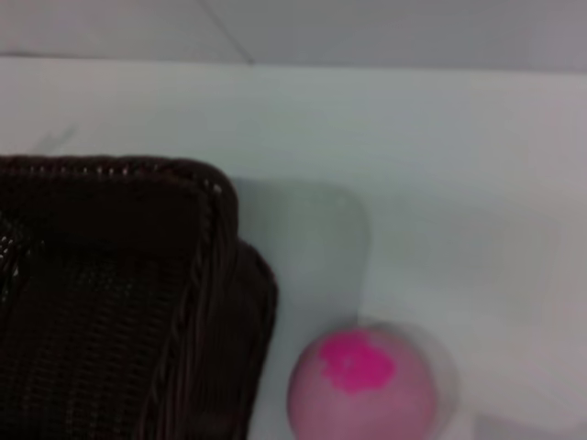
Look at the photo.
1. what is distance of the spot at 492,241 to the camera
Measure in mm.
315 mm
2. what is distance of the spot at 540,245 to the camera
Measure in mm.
304 mm
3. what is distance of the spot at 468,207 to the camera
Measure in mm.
327 mm
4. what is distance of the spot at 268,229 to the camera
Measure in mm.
381 mm
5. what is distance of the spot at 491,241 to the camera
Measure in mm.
315 mm
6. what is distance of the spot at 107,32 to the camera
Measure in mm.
477 mm
